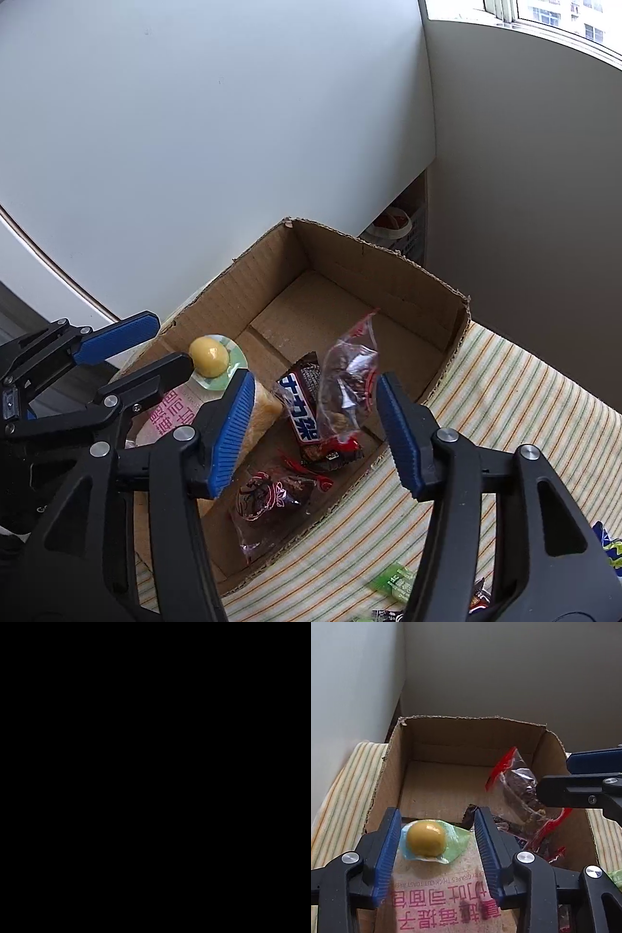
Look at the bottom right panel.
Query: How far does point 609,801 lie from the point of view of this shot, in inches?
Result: I'd say 3.7 inches.
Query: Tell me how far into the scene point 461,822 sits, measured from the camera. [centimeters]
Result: Roughly 22.2 centimeters.
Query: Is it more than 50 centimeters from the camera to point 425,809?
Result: no
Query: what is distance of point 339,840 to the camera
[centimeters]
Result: About 19.3 centimeters.
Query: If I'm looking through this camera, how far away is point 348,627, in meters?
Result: The camera is 0.214 meters from point 348,627.
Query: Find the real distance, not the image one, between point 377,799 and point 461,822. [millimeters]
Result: Best guess: 88 millimeters.
